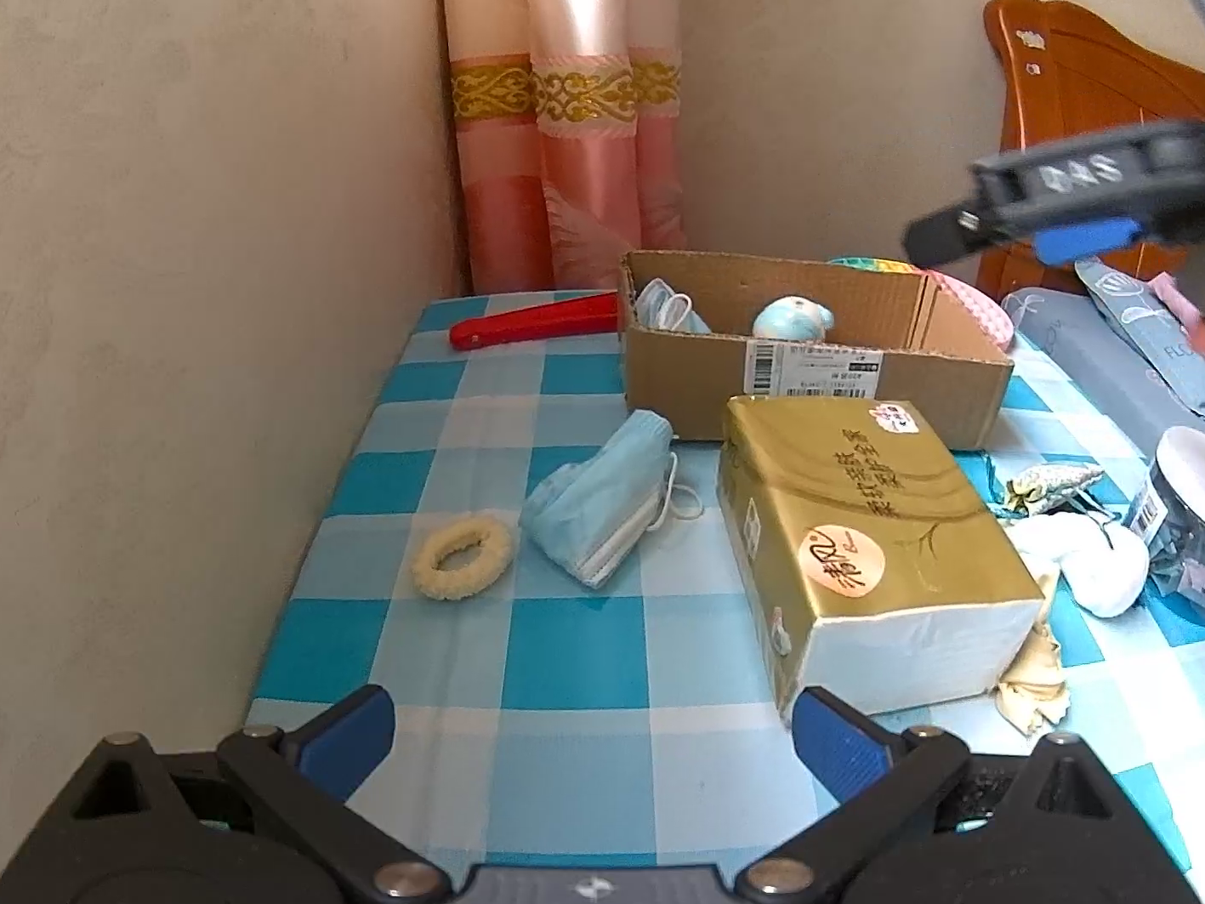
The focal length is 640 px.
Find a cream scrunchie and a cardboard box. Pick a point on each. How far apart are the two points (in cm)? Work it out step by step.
Cream scrunchie: at (484, 533), depth ≈ 28.1 cm
Cardboard box: at (971, 379), depth ≈ 30.2 cm
Offset in the image plane ≈ 27.5 cm
Depth offset = 30.2 - 28.1 = 2.1 cm
Straight-line distance = √(offset in the image plane² + depth offset²) = √(27.5² + 2.1²) = 27.6 cm
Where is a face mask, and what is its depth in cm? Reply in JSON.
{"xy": [588, 514], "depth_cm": 27.2}
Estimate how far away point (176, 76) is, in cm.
14.3
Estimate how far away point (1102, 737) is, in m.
0.195
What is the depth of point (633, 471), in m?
0.283
